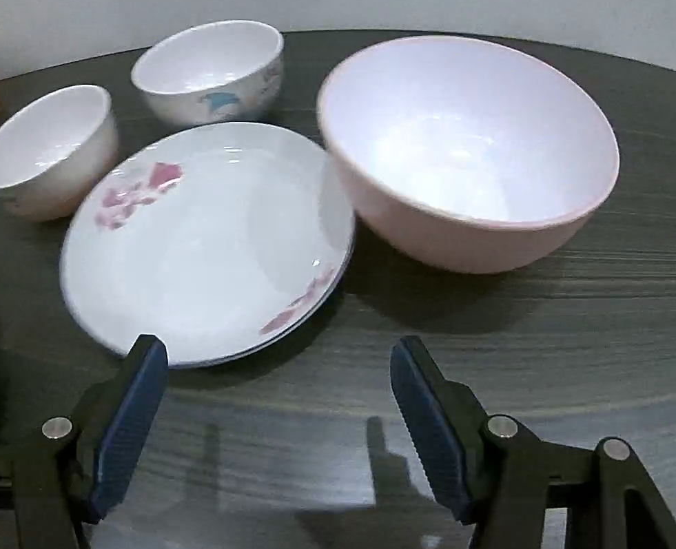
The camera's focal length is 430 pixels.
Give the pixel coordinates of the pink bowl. x=469, y=150
